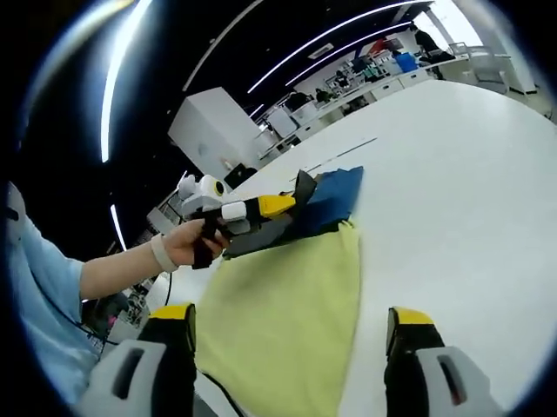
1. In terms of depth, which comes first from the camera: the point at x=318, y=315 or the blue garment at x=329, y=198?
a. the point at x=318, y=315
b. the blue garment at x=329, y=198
a. the point at x=318, y=315
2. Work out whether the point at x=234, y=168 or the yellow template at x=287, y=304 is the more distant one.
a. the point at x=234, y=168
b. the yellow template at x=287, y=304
a. the point at x=234, y=168
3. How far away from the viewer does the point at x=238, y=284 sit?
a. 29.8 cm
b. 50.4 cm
a. 29.8 cm
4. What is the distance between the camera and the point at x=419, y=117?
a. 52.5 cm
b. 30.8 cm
b. 30.8 cm
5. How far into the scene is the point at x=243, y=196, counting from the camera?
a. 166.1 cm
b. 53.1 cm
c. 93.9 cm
c. 93.9 cm
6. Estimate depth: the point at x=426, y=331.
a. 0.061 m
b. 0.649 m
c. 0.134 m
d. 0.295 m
a. 0.061 m
